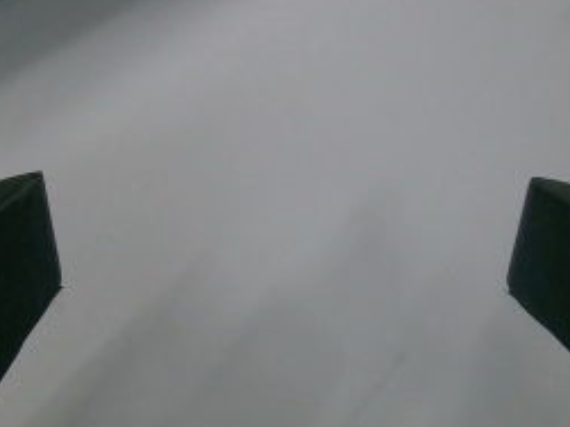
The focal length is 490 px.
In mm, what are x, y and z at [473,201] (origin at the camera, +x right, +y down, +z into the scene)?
(59, -4, 159)

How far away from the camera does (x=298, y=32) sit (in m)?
0.189

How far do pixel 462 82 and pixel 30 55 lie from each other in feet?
0.517

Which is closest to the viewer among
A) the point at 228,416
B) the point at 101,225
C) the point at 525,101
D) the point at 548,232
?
the point at 548,232

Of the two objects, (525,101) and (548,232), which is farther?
(525,101)

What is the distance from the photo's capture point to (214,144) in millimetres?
159

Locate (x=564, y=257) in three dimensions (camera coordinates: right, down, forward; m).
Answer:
(0.040, 0.006, 0.073)

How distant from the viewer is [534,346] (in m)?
0.137

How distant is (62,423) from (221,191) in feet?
0.247

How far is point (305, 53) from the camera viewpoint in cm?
18.5

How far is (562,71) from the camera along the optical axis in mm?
194

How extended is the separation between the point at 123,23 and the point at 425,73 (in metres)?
0.115

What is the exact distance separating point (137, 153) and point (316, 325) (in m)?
0.077

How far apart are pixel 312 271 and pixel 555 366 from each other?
6.8cm

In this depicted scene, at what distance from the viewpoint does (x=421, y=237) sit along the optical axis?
15.0 cm

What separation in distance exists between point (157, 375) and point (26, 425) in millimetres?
32

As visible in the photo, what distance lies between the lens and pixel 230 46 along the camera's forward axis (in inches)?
7.17

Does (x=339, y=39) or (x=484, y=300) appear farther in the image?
(x=339, y=39)

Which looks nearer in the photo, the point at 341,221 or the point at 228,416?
the point at 228,416

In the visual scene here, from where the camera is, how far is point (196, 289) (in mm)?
134

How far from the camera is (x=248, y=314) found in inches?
5.21

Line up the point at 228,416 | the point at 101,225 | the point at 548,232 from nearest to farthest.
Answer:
the point at 548,232
the point at 228,416
the point at 101,225

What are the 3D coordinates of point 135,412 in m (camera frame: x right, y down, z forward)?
(-0.036, 0.048, 0.117)
